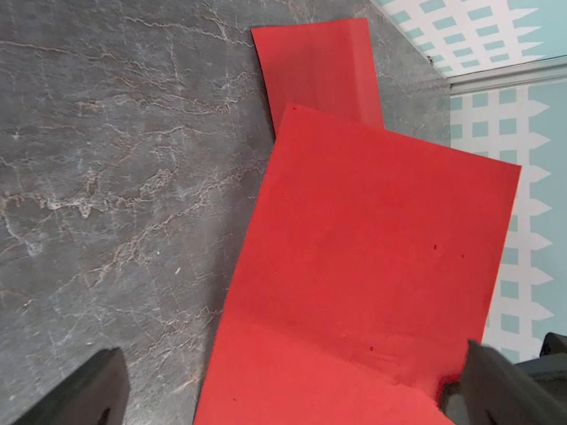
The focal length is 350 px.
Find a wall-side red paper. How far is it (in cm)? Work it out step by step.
Position in the image: (355, 315)
Endpoints: (235, 273), (478, 339)
Size in the image = √((478 − 235)² + (339 − 273)²) = 252 px
True size ≈ 14.6 cm
Depth = focal length × true size ÷ size in the image = 350 × 14.6 ÷ 252 = 20.3 cm
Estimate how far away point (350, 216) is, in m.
0.215
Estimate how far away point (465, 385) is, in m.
0.096
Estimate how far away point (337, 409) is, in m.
0.213
